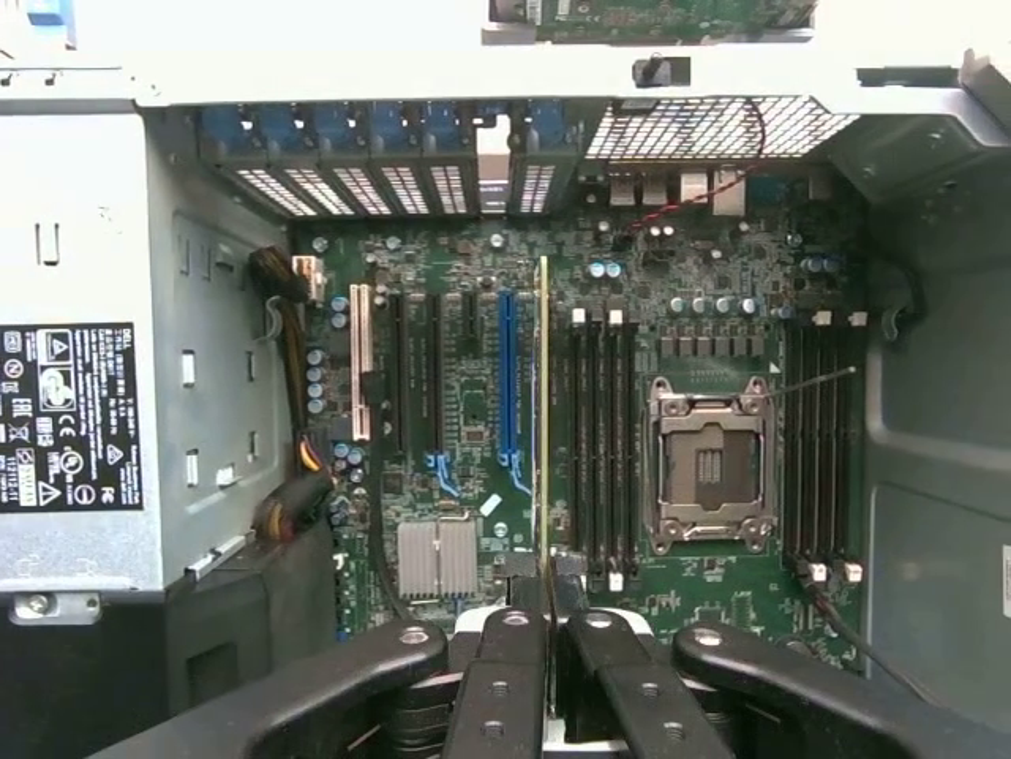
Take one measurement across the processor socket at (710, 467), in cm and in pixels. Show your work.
True span ≈ 8.3 cm
Edge pixels: (710, 396), (710, 539)
Span in pixels = 539 − 396 = 143 px
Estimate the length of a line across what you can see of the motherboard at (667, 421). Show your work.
True span ≈ 31.8 cm
Edge pixels: (311, 421), (860, 421)
Span in pixels = 860 − 311 = 549 px
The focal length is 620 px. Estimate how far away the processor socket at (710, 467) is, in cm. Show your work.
Depth = focal length × true span ÷ span in pixels = 620 × 8.3 ÷ 143 = 36.0 cm
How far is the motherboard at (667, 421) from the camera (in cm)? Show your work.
Depth = focal length × true span ÷ span in pixels = 620 × 31.8 ÷ 549 = 35.9 cm
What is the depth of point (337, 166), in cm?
25.7
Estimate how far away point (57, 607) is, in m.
0.214
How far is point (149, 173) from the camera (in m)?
0.210
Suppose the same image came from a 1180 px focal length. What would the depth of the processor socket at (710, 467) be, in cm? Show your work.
Depth = focal length × true span ÷ span in pixels = 1180 × 8.3 ÷ 143 = 68.5 cm
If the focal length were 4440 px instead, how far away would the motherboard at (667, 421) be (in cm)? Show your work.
Depth = focal length × true span ÷ span in pixels = 4440 × 31.8 ÷ 549 = 257.2 cm
